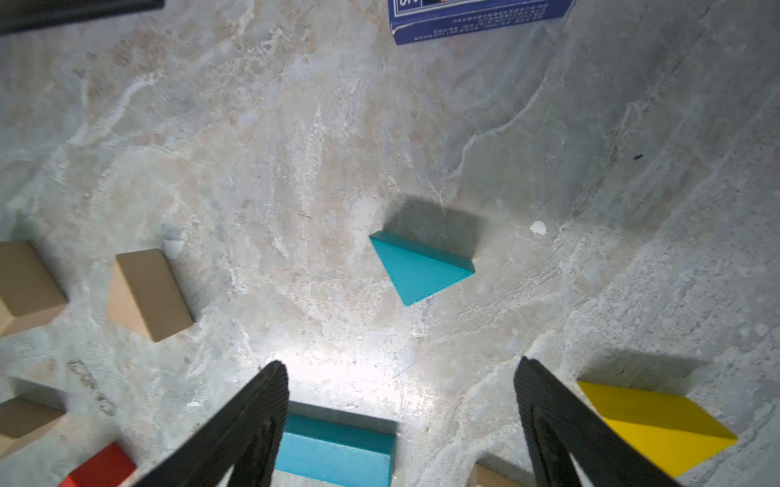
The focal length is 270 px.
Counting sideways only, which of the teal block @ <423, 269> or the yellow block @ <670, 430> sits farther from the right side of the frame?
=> The teal block.
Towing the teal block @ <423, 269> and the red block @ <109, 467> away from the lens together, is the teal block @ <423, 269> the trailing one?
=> Yes.
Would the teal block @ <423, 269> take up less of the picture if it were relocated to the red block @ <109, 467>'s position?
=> Yes.
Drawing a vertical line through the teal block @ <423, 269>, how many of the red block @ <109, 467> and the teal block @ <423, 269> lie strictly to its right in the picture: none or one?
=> None.
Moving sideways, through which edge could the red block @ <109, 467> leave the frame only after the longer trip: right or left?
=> Right.
